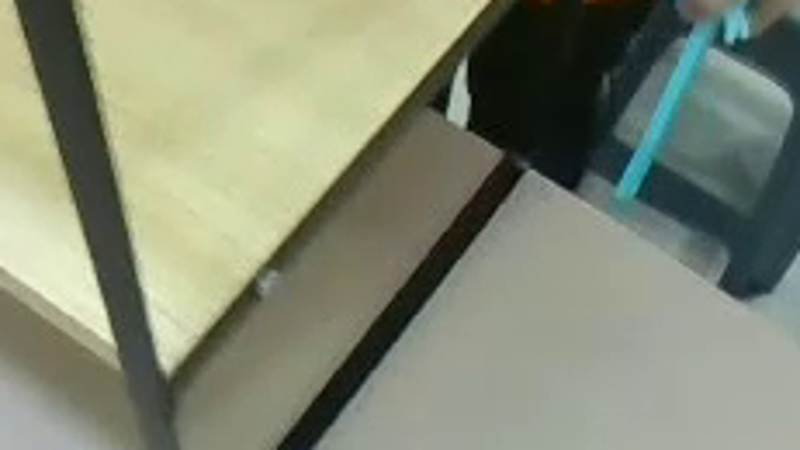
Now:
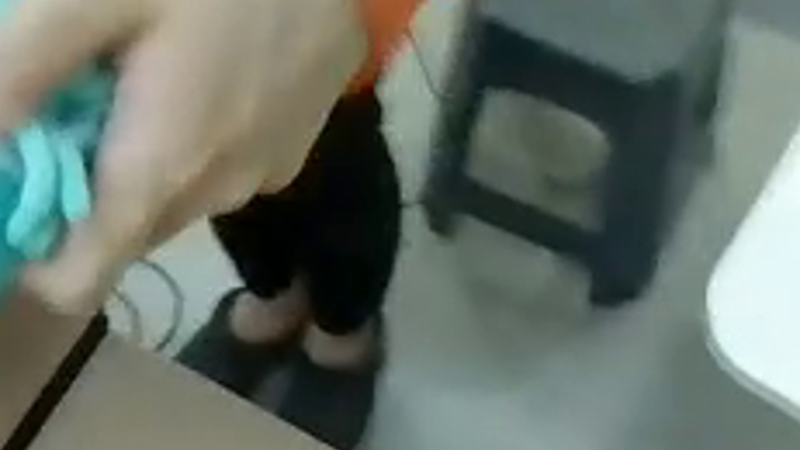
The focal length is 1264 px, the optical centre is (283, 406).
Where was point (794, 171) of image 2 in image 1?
out of view
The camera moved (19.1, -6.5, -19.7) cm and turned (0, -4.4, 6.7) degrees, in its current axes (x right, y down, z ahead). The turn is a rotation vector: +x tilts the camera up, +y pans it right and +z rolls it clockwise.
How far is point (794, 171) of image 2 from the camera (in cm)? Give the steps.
In image 1: out of view, so can't triangulate
Depth by eye ≈ 60.3 cm
